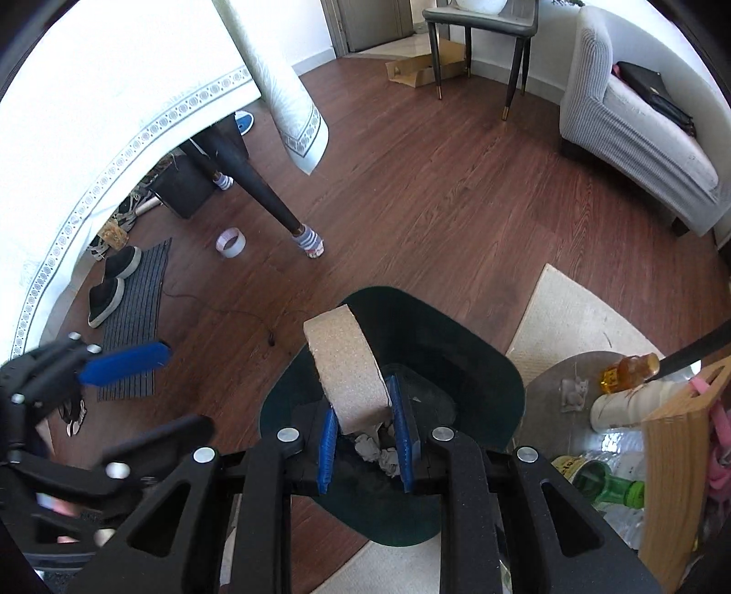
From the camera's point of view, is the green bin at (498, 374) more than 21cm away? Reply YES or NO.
YES
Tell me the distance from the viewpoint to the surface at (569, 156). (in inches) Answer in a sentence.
From where the picture was taken, the surface at (569, 156) is about 27.7in away.
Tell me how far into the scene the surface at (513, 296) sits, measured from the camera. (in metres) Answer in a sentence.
Looking through the camera, the surface at (513, 296) is about 0.553m away.
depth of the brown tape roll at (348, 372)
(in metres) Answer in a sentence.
Along the camera's viewing axis, the brown tape roll at (348, 372) is 0.096m out.
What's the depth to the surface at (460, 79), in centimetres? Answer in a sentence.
The surface at (460, 79) sits 101.4cm from the camera.
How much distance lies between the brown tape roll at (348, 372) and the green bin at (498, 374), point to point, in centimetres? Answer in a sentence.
The 3D distance between the brown tape roll at (348, 372) and the green bin at (498, 374) comes to 23.0cm.
